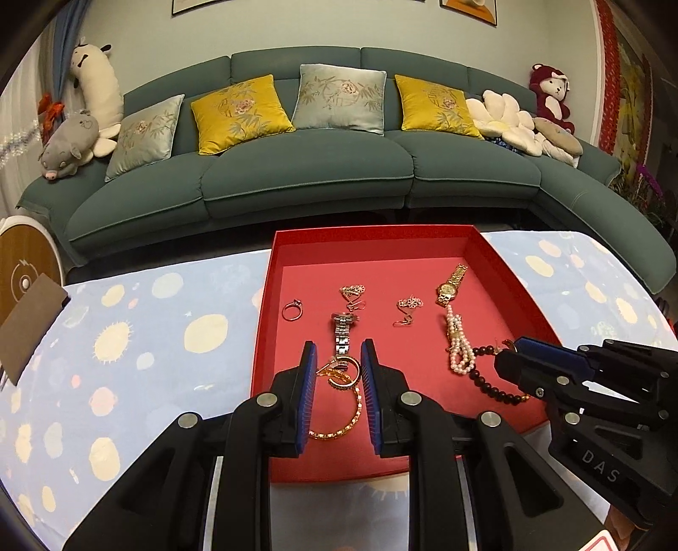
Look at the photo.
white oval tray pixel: white oval tray not visible
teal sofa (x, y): x=305, y=169
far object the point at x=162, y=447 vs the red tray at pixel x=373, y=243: the red tray at pixel x=373, y=243
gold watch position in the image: x=450, y=285
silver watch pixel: x=342, y=334
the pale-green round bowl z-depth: not in frame
